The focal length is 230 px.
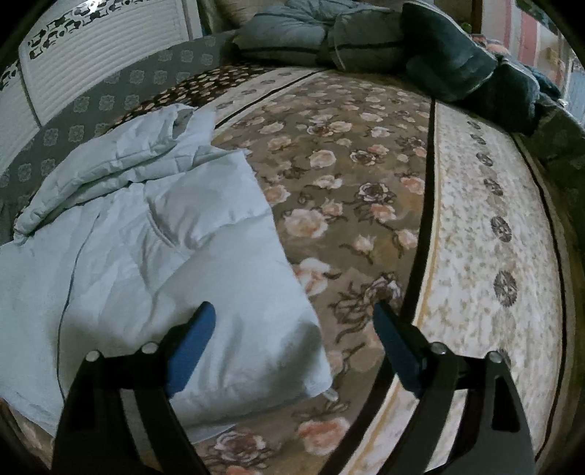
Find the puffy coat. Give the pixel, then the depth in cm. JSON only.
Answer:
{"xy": [165, 256], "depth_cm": 16.8}

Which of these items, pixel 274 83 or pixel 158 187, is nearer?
pixel 158 187

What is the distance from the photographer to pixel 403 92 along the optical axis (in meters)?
0.502

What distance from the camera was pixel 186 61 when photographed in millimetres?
746

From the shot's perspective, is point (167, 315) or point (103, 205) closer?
point (167, 315)

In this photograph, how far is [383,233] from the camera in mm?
229

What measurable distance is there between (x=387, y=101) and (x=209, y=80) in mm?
720

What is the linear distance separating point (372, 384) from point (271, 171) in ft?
0.914

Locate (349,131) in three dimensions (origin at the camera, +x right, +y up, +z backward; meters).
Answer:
(0.100, 0.191, -0.355)

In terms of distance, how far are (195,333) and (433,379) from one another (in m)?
0.099

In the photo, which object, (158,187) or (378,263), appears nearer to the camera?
(378,263)

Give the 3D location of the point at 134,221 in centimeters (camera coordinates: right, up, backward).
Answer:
(-19.1, 2.3, -22.2)

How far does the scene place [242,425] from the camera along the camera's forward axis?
0.129 metres

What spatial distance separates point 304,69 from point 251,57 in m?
0.391

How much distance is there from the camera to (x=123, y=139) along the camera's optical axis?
24.7 centimetres

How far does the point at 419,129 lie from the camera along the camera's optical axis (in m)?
0.368

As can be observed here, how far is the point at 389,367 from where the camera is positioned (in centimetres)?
15.3

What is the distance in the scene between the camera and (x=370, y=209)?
0.818 ft
